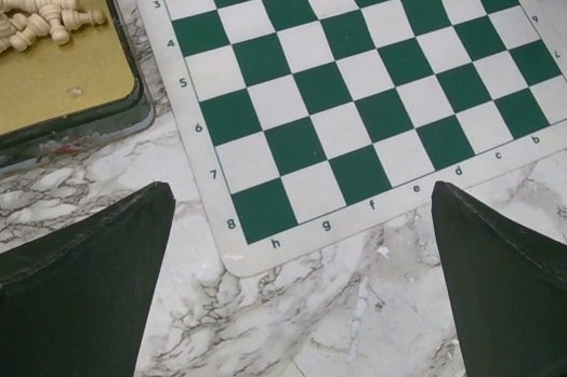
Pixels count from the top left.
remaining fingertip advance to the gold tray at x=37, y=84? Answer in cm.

16.1 centimeters.

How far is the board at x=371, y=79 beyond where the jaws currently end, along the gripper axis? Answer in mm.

192 millimeters.

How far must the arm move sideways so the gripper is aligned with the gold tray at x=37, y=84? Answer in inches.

Left: 7.7 inches.

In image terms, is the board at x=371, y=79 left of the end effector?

No.

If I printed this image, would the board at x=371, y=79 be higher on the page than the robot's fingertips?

Yes.

